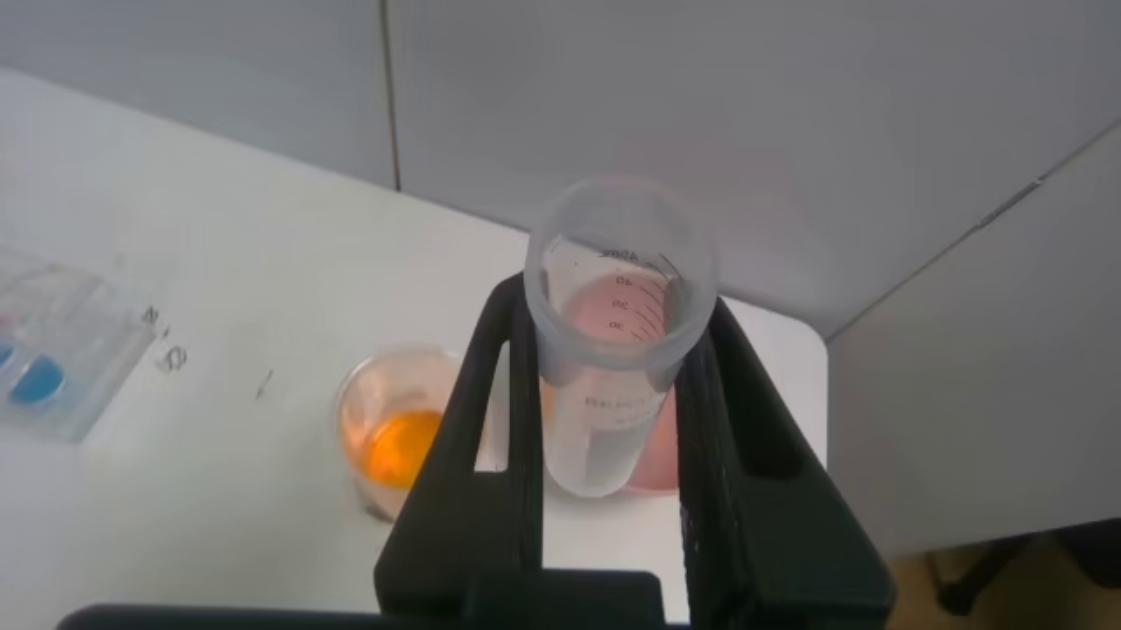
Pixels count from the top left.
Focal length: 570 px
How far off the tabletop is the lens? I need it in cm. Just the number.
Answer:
38.4
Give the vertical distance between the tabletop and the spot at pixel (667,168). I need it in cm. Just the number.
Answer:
11.5
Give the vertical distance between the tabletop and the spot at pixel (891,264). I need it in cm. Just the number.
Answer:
9.2
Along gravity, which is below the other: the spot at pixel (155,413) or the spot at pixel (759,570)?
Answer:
spot at pixel (155,413)
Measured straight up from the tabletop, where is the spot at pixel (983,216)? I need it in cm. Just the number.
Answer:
15.6
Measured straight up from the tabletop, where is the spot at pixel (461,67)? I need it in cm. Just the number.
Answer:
14.3
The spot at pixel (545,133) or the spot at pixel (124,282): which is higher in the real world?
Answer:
spot at pixel (545,133)
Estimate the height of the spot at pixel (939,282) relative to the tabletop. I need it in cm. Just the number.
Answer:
9.1
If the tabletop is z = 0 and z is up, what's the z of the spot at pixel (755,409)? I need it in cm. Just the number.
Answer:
30.7
